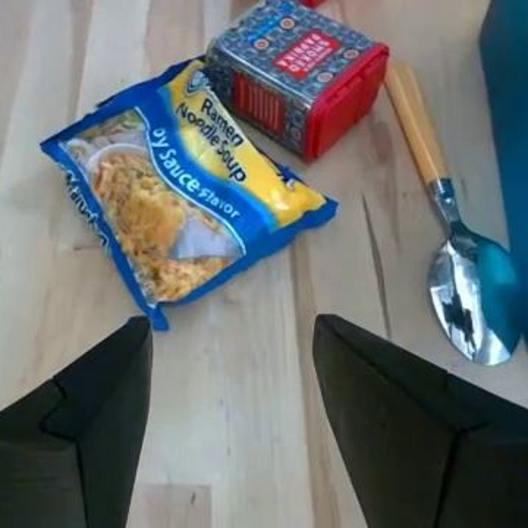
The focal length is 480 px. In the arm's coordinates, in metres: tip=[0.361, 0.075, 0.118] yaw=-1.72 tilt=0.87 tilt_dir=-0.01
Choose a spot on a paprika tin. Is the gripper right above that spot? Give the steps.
Paprika tin: pixel (297, 68)
Going straight down, the gripper lands at: (268, 432)
Offset right in the image ~ 0.029 m
Offset up in the image ~ 0.179 m
Image right, in the arm's axes = (cos(yaw), sin(yaw)) = (cos(-1.72), sin(-1.72)) = (-0.149, -0.989)
Image up, in the arm's axes = (-sin(yaw), cos(yaw)) = (0.989, -0.149)
Move = offset right * image right + offset up * image up = 0.029 * (-0.149, -0.989) + 0.179 * (0.989, -0.149) = (0.173, -0.055) m
Goal = tip + move = (0.361, 0.075) + (0.173, -0.055) = (0.534, 0.020) m
Length of the move = sqrt(0.173**2 + (-0.055)**2) = 0.182 m
Lined up (within 0.02 m)? 0.182 >= 0.02, so no
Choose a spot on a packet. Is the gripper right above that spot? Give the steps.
Packet: pixel (189, 204)
Going straight down, the gripper lands at: (268, 432)
Offset right in the image ~ -0.031 m
Offset up in the image ~ 0.103 m
Image right, in the arm's axes = (cos(yaw), sin(yaw)) = (cos(-1.72), sin(-1.72)) = (-0.149, -0.989)
Image up, in the arm's axes = (-sin(yaw), cos(yaw)) = (0.989, -0.149)
Move = offset right * image right + offset up * image up = -0.031 * (-0.149, -0.989) + 0.103 * (0.989, -0.149) = (0.106, 0.015) m
Goal = tip + move = (0.361, 0.075) + (0.106, 0.015) = (0.467, 0.090) m
Length of the move = sqrt(0.106**2 + 0.015**2) = 0.107 m
Lined up (within 0.02 m)? 0.107 >= 0.02, so no
